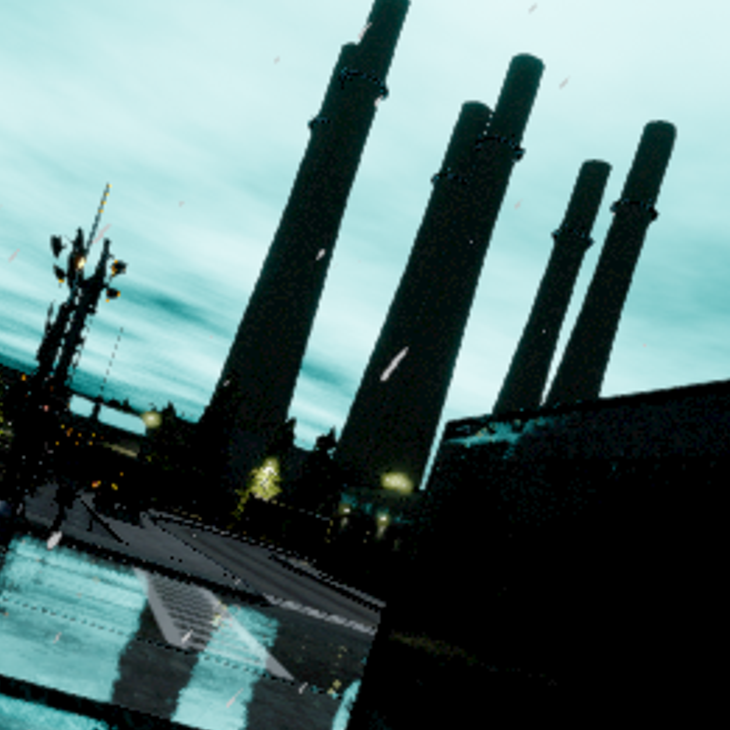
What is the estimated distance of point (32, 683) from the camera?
9996 mm

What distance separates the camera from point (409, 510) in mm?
61932

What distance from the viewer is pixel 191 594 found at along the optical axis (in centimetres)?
2743

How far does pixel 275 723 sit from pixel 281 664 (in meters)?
7.46

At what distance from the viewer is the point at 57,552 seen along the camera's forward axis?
26.5 m

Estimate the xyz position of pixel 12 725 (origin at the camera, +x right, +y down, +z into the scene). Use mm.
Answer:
(-4140, 4220, 9572)

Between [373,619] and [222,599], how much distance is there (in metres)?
15.9

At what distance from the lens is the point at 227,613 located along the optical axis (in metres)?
25.5

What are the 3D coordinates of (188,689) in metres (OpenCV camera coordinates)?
(-2.65, 4.85, 12.53)

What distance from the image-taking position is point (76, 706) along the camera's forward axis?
1013 centimetres

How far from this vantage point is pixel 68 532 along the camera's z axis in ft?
103

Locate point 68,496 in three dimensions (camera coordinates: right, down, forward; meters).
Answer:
(-10.49, 4.69, 30.17)

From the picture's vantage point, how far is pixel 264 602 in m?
32.0

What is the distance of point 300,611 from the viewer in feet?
113
